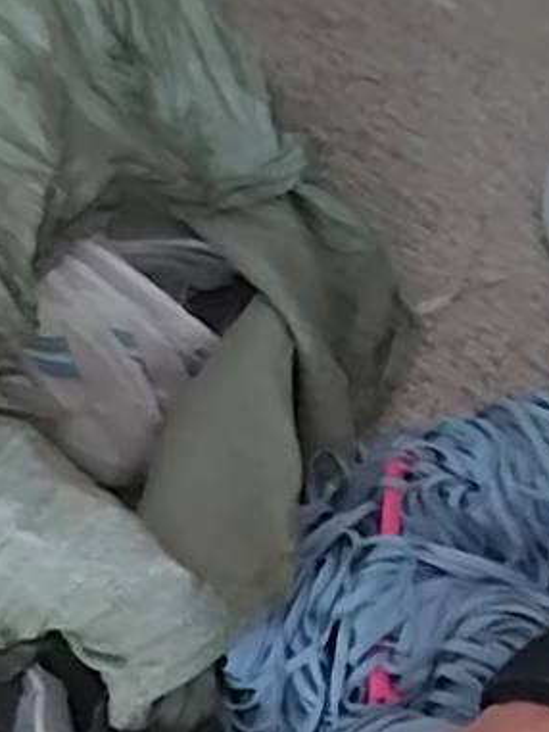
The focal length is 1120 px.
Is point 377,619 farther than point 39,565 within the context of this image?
Yes

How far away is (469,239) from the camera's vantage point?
1.254 m

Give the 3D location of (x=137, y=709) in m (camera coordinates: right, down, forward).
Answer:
(-0.085, 0.216, 0.719)

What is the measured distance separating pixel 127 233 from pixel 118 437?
0.246 m

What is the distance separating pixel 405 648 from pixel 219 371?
243 mm

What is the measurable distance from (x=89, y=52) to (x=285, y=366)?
0.989 ft

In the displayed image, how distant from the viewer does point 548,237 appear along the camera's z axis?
1.281 meters

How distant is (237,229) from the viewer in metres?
1.023

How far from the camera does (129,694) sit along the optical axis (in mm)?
705

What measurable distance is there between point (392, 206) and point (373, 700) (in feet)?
2.211

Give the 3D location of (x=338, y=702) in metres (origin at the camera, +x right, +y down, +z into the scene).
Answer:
(0.045, 0.229, 0.771)

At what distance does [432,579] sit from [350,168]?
0.632 metres

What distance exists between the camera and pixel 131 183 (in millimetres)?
969

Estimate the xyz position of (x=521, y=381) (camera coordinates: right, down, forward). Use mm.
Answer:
(250, 15, 1117)

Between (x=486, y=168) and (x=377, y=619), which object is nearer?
(x=377, y=619)

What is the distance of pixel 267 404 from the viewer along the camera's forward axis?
83.9 cm

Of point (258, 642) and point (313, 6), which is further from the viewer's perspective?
point (313, 6)

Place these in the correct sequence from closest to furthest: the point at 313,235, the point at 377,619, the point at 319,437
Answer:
1. the point at 377,619
2. the point at 319,437
3. the point at 313,235

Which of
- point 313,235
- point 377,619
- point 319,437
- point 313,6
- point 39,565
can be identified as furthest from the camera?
point 313,6

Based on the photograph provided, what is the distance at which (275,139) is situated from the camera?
102.5 cm

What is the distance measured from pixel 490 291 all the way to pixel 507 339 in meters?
0.073

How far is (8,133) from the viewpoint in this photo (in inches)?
33.37

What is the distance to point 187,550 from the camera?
73.3cm
